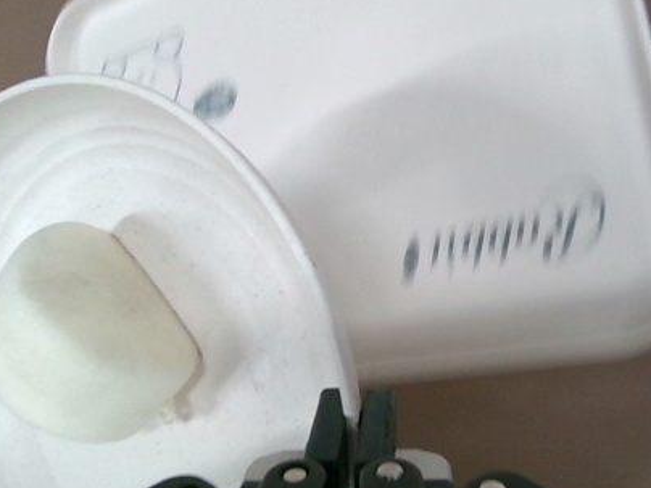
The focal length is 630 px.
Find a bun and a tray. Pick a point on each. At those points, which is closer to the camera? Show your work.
Bun: pixel (79, 327), depth ≈ 17.5 cm
Tray: pixel (490, 99), depth ≈ 24.3 cm
Compare the depths: 17.5 < 24.3
Closer to the camera: bun
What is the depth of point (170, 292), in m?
0.188
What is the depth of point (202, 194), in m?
0.177
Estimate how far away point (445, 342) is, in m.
0.249
